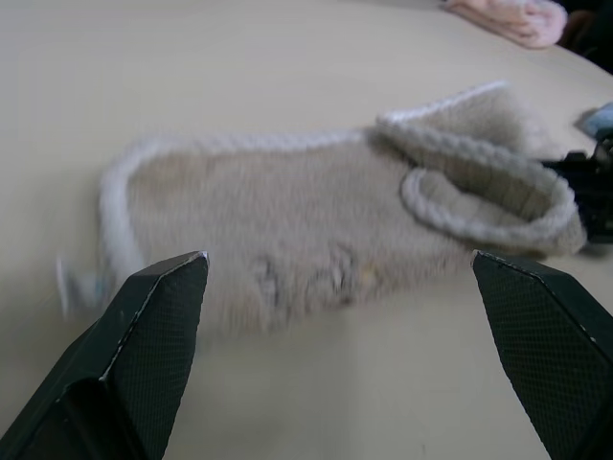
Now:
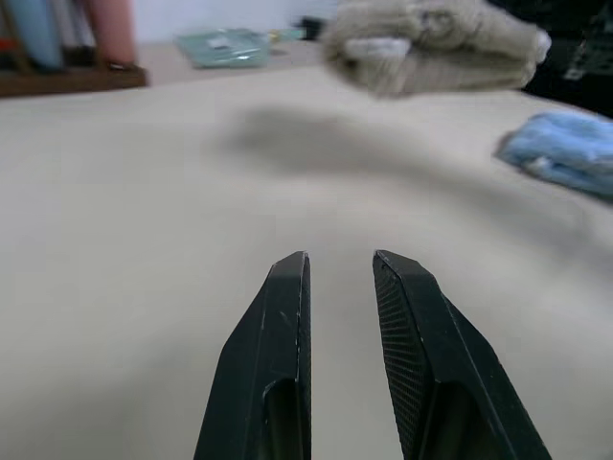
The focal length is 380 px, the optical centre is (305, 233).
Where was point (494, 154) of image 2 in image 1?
[574, 124]
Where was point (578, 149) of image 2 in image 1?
out of view
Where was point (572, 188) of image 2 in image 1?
out of view
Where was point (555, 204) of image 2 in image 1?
out of view
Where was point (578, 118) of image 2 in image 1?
out of view
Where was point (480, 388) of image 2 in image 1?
on the gripper
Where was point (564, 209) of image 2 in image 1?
out of view
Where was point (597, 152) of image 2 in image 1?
out of view
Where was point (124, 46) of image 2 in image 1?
out of view
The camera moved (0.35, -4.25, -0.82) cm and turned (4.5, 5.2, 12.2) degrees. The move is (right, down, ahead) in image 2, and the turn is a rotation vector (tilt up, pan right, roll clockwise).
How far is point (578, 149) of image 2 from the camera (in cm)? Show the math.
Same point in image 1: out of view, so can't triangulate
Depth ≈ 37.3 cm
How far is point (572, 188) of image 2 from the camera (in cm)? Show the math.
Same point in image 1: out of view, so can't triangulate
Depth ≈ 37.8 cm
